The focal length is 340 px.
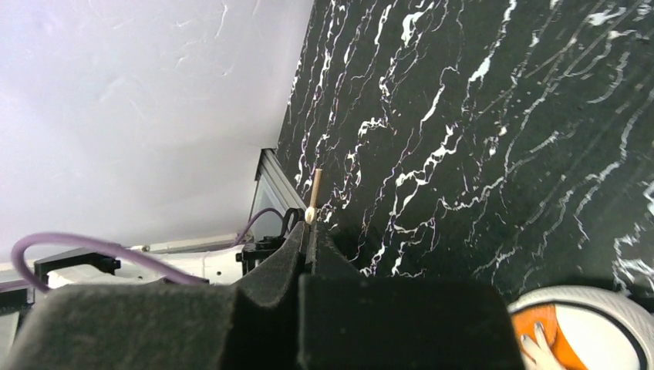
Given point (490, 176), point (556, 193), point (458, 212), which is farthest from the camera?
point (458, 212)

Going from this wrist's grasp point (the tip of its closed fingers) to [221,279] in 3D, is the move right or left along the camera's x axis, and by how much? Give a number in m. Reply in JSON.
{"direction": "left", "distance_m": 0.154}

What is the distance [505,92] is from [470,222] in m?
0.137

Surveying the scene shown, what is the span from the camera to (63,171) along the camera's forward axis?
63.0cm

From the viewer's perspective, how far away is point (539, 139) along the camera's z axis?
0.983 feet

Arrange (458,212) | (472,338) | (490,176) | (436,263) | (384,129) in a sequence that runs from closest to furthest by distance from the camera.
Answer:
(472,338) → (490,176) → (458,212) → (436,263) → (384,129)

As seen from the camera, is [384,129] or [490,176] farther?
[384,129]

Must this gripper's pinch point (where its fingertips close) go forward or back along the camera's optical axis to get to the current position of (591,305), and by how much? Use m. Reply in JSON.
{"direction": "forward", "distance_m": 0.090}

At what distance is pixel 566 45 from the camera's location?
27.8 centimetres

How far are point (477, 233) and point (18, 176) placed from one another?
30.10 inches

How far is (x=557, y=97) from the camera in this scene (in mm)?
285

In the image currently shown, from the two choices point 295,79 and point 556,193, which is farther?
point 295,79

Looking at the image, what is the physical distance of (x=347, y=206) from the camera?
547 millimetres

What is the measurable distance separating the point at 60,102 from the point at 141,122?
12.5 cm

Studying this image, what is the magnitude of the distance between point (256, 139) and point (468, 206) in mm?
548

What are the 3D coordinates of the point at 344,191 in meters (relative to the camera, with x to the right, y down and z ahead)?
(0.027, 0.005, 0.550)

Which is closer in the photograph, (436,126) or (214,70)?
(436,126)

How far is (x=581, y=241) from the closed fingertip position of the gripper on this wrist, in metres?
0.255

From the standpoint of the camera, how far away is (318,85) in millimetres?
604

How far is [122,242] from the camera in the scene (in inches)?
31.26

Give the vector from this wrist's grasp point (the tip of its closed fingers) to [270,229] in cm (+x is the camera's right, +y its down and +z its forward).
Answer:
(-13.2, 8.2, 66.8)

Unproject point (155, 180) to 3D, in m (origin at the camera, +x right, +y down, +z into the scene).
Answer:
(-0.378, -0.017, 0.731)

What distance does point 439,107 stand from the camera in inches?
15.24

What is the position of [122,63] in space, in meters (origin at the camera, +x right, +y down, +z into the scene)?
(-0.351, -0.214, 0.566)

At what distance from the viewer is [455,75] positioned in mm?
368

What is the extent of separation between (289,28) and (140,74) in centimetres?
28.8

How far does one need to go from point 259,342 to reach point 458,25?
1.316ft
